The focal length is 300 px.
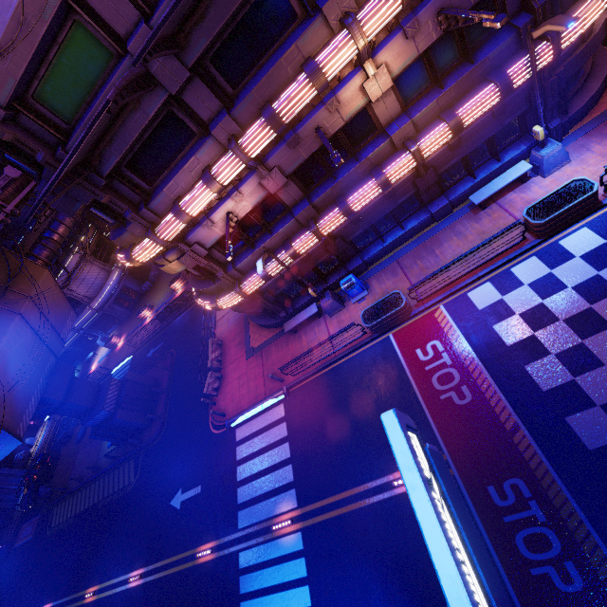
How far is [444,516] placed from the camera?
440cm

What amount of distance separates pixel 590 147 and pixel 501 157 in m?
3.06

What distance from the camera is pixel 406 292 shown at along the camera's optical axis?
48.3 ft

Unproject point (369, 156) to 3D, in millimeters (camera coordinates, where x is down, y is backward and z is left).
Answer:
(-6089, -12531, -2722)

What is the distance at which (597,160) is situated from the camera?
11.9 meters

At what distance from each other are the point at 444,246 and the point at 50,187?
14737mm

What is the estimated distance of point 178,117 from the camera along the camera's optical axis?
11.0m

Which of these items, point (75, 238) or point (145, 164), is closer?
point (145, 164)

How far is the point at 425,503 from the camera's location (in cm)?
421

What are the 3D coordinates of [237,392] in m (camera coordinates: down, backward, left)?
(5.61, -19.20, 4.17)

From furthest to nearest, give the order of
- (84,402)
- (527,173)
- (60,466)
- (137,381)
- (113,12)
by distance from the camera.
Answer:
(60,466) → (137,381) → (84,402) → (527,173) → (113,12)

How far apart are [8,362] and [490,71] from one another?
88.9 ft

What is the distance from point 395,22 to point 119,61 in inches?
348

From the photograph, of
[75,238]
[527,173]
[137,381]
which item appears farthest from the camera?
[75,238]

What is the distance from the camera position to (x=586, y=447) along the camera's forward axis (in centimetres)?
869

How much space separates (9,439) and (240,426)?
42.9 ft

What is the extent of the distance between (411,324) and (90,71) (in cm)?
1507

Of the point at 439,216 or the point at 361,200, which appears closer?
the point at 361,200

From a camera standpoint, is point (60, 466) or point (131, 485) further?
point (60, 466)

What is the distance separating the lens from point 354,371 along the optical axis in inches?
580

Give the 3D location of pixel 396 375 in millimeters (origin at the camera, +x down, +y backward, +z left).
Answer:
(3134, -13281, -4088)

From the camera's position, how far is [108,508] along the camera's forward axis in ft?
74.3

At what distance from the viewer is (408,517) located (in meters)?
10.6
